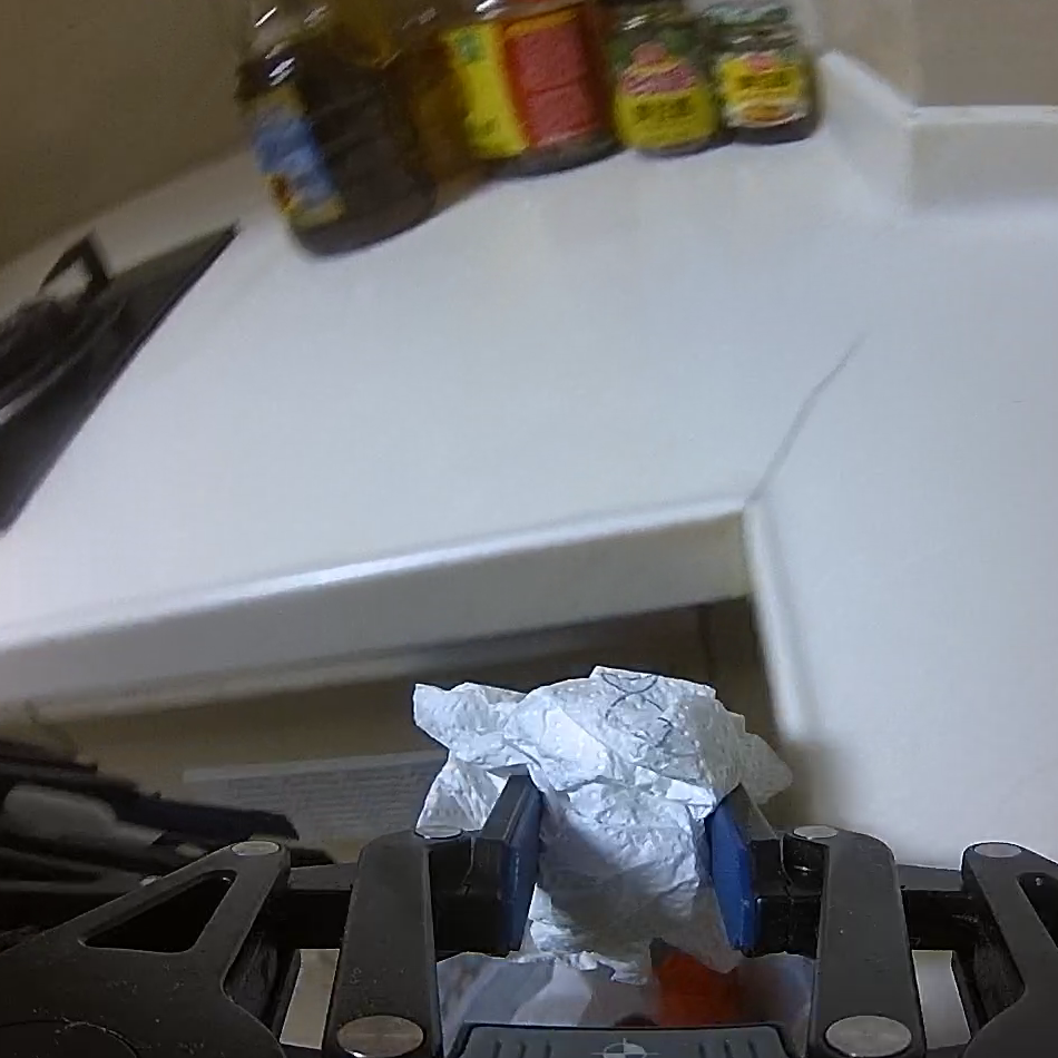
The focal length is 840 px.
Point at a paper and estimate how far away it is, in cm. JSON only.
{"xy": [634, 758], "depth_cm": 13.3}
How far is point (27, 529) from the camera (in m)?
0.367
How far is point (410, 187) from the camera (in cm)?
50.3
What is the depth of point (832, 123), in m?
0.484
